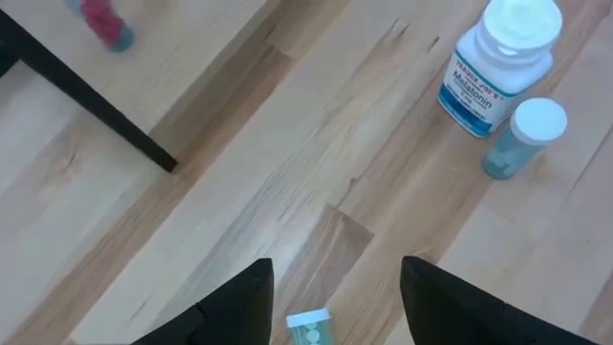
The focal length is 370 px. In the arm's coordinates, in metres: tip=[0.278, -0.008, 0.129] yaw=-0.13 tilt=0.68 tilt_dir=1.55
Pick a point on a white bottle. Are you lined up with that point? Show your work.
White bottle: pixel (501, 62)
Where the gripper would land if it went straight down: (338, 307)
Offset right in the picture ≈ 0.093 m
Offset up in the picture ≈ 0.122 m
Picture right, in the arm's axes = (cos(yaw), sin(yaw)) = (cos(-0.13), sin(-0.13)) = (0.992, -0.130)
Picture up, in the arm's axes = (-sin(yaw), cos(yaw)) = (0.130, 0.992)
Move = offset right × picture right + offset up × picture up = 0.093 × (0.992, -0.130) + 0.122 × (0.130, 0.992) = (0.108, 0.109) m
Target = tip + move = (0.278, -0.008) + (0.108, 0.109) = (0.386, 0.101) m
Length of the move = √(0.108² + 0.109²) = 0.153 m
Lined up (within 0.02 m)? 0.153 ≥ 0.02, so no
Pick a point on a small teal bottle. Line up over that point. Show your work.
Small teal bottle: pixel (540, 120)
Where the gripper would land if it went straight down: (338, 307)
Offset right in the picture ≈ 0.113 m
Offset up in the picture ≈ 0.091 m
Picture right, in the arm's axes = (cos(yaw), sin(yaw)) = (cos(-0.13), sin(-0.13)) = (0.992, -0.130)
Picture up, in the arm's axes = (-sin(yaw), cos(yaw)) = (0.130, 0.992)
Move = offset right × picture right + offset up × picture up = 0.113 × (0.992, -0.130) + 0.091 × (0.130, 0.992) = (0.124, 0.076) m
Target = tip + move = (0.278, -0.008) + (0.124, 0.076) = (0.402, 0.068) m
Length of the move = √(0.124² + 0.076²) = 0.145 m
Lined up before moving (within 0.02 m)? 0.145 ≥ 0.02, so no
